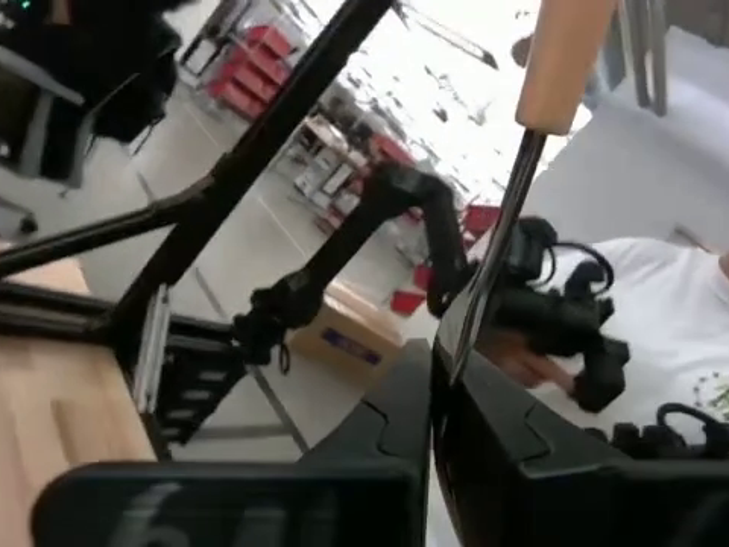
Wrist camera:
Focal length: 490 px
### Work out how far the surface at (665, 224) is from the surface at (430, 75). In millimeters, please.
That's roughly 2744 mm.

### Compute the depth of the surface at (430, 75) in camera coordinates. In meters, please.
Roughly 5.030 m.

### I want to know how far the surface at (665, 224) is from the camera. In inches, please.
Roughly 138.2 in from the viewpoint.

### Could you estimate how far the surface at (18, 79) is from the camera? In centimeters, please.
Around 160.9 cm.

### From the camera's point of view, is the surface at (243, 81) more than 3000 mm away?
Yes

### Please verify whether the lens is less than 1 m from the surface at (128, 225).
Yes

